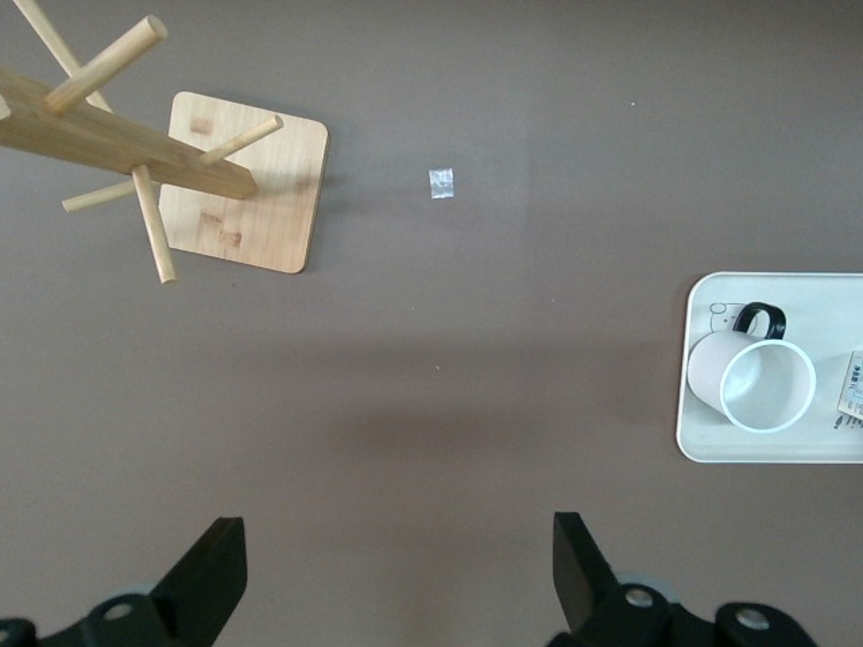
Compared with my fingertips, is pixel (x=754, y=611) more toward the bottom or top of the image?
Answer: Bottom
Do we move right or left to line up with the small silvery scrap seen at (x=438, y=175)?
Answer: Right
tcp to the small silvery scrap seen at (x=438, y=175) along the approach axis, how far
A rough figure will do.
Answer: 0.41 meters
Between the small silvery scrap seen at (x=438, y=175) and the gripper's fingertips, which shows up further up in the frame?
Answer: The small silvery scrap seen at (x=438, y=175)
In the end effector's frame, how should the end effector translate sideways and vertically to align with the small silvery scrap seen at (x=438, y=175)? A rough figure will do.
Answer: Right: 0.01 meters, up: 0.19 meters
